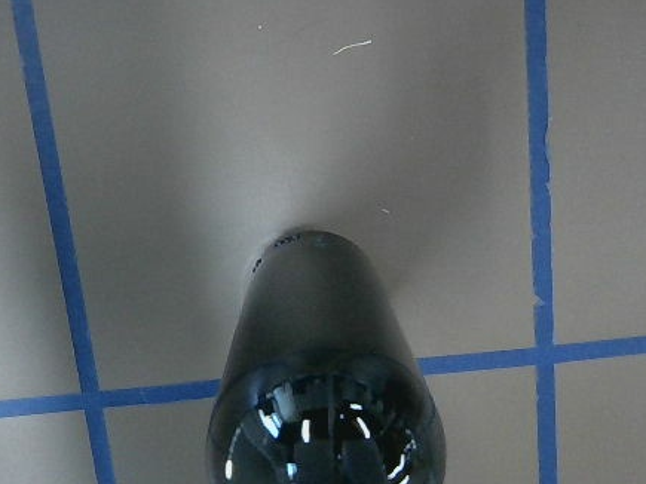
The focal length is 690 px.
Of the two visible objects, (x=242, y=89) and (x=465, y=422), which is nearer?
(x=242, y=89)

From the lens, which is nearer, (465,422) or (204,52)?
(204,52)

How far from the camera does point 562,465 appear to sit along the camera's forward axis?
0.38 m

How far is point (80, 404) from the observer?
0.36 metres

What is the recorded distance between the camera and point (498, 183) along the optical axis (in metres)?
0.34

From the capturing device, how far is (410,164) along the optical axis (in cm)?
33.9

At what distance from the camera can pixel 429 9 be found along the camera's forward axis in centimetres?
32.2

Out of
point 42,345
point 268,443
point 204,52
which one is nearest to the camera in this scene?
point 268,443

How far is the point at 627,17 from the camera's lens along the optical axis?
32.6 centimetres

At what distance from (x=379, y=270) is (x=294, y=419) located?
17.2 cm

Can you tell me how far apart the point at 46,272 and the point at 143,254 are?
5.1 cm

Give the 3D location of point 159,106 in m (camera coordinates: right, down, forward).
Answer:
(-0.079, -0.066, 0.329)

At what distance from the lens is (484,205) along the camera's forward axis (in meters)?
0.34

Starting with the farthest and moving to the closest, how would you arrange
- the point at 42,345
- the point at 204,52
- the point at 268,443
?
the point at 42,345 → the point at 204,52 → the point at 268,443

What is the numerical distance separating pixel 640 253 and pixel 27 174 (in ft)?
1.01

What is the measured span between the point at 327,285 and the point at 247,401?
7.4 centimetres

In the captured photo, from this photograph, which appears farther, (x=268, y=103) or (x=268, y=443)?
(x=268, y=103)

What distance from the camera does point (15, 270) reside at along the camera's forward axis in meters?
0.34

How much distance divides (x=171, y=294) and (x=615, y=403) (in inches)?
9.46

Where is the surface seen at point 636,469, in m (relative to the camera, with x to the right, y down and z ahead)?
(0.169, 0.123, 0.381)

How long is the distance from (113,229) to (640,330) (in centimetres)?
27.5

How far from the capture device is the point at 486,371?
0.36 m

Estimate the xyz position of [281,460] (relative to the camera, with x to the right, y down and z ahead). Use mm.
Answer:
(-11, 58, 183)
